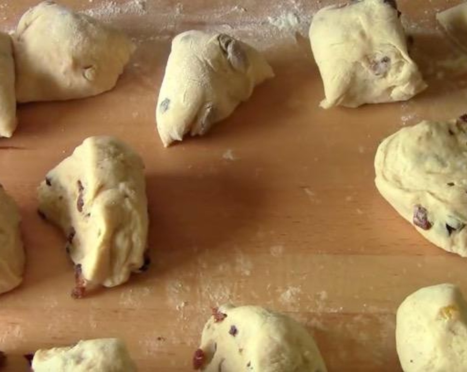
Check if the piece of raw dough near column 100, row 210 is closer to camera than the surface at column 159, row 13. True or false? true
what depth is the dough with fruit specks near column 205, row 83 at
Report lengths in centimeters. Roughly 63.8 cm.
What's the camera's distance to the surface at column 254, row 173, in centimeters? Around 64.3 cm.
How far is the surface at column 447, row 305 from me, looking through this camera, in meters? Around 0.562 m.
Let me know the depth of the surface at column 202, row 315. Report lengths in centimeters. Roughly 60.0 cm.
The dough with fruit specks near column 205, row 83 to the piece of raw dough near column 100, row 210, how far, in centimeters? 9.6 cm
